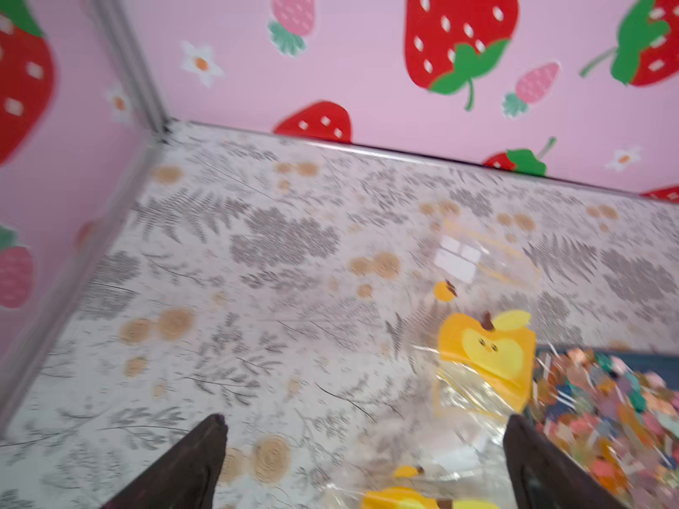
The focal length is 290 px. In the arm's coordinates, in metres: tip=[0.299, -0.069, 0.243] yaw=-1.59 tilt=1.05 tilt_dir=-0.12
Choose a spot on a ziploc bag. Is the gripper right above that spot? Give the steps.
Ziploc bag: at (472, 340)
Where the gripper would land: (325, 447)
Error right in the picture ≈ 0.166 m
Error up in the picture ≈ 0.104 m
Picture right, in the arm's axes = (cos(yaw), sin(yaw)) = (cos(-1.59), sin(-1.59)) = (-0.019, -1.000)
Picture up, in the arm's axes = (-sin(yaw), cos(yaw)) = (1.000, -0.019)
Move = error right * picture right + error up * picture up = 0.166 * (-0.019, -1.000) + 0.104 * (1.000, -0.019) = (0.101, -0.168) m
New position = tip + move = (0.299, -0.069) + (0.101, -0.168) = (0.400, -0.237) m
Distance to move = sqrt(0.101^2 + (-0.168)^2) = 0.196 m
Lined up (within 0.02 m)? 0.196 >= 0.02, so no
